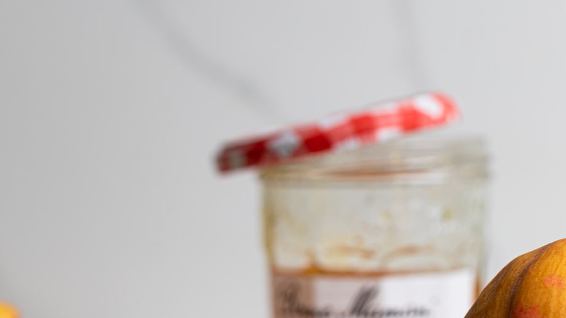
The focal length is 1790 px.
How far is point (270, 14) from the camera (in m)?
0.869
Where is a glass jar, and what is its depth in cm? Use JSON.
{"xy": [377, 261], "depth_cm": 65.8}
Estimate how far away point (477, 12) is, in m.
0.849
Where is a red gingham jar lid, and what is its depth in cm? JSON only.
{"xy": [341, 131], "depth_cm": 63.6}
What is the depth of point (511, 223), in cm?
86.2
